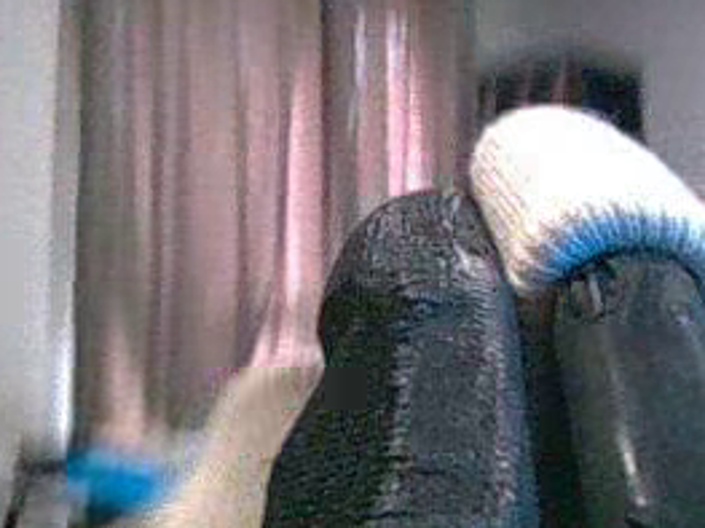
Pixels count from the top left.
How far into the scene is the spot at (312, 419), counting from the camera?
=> 0.068 m
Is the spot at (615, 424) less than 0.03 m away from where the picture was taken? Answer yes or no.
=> no
